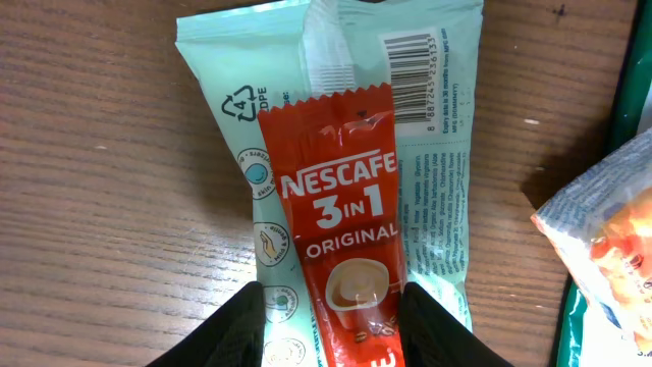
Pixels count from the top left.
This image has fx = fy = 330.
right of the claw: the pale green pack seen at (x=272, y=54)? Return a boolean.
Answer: False
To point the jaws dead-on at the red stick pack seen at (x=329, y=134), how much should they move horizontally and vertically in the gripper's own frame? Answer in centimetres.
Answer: Right by 0.1 centimetres; up by 4.8 centimetres
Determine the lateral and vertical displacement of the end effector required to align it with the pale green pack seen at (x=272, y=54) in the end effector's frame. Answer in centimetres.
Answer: Left by 1.3 centimetres; up by 6.5 centimetres
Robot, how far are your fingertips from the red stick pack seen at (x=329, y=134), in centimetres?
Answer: 4.9 centimetres
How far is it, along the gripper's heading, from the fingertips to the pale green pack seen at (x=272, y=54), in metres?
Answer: 0.016 metres
